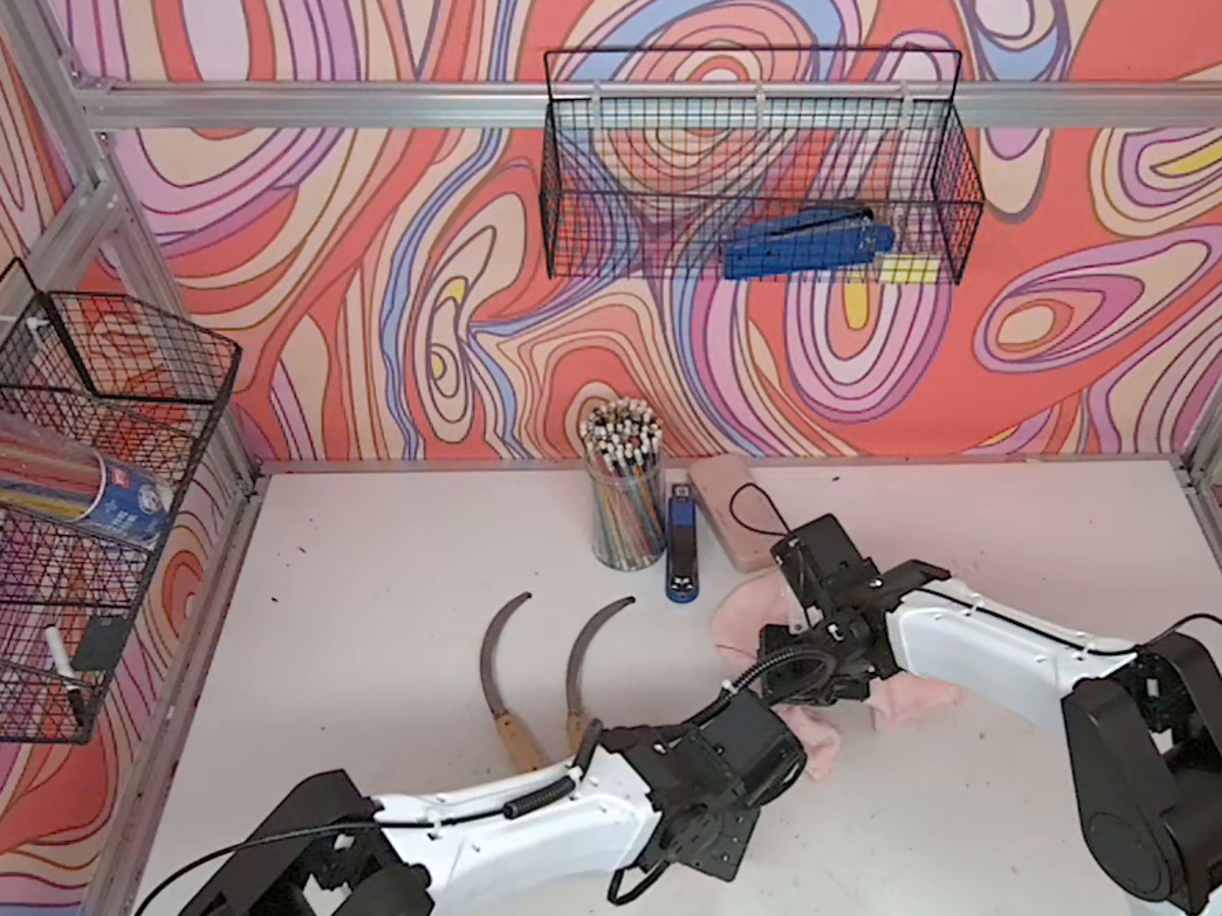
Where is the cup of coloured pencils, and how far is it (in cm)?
(630, 525), 107.6 cm
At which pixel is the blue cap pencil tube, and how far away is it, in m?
(43, 471), 0.706 m
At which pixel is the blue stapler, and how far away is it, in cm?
(682, 503), 115.2 cm
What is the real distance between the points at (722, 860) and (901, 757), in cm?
27.0
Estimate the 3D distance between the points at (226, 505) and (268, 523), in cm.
10.7
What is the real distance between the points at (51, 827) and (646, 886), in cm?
56.2
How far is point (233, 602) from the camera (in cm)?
110.2
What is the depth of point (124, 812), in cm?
99.3
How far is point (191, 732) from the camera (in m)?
0.998
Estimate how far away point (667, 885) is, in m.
0.762
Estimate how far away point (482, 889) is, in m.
0.513
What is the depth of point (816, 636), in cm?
84.2
